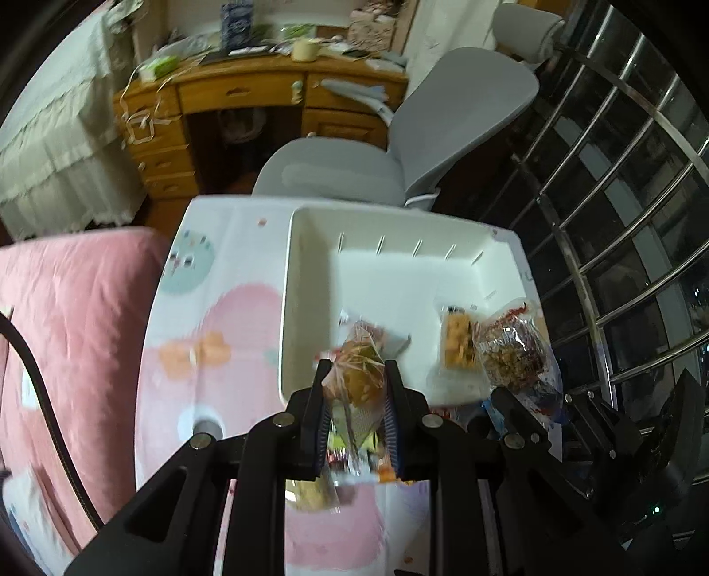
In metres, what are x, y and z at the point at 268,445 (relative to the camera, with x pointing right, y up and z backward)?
(-0.022, -0.039, -0.063)

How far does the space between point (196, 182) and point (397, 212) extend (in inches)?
45.42

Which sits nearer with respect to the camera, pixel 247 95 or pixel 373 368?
pixel 373 368

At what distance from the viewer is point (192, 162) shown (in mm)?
945

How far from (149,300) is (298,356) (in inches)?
19.60

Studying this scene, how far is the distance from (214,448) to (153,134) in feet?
4.177

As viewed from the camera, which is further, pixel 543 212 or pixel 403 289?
pixel 543 212

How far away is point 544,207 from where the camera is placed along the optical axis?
507mm

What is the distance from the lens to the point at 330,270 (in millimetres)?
386

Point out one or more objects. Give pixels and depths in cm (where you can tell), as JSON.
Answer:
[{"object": "wooden desk", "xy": [248, 95], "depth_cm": 71.7}, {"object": "orange cracker packet", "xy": [459, 343], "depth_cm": 32.3}, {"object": "white storage bin", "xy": [306, 274], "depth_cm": 37.6}, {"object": "grey office chair", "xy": [443, 115], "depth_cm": 49.1}, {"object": "pink bed", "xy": [67, 310]}]

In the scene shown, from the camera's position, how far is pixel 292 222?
310mm

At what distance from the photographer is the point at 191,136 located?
0.856 meters

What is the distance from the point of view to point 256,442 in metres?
0.064

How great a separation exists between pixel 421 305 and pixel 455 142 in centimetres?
33.1

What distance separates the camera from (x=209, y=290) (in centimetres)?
34.9

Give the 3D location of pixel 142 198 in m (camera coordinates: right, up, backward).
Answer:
(-1.118, 0.544, -1.062)

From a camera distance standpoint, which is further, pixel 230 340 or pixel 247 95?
pixel 247 95

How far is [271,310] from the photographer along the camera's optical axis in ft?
1.152
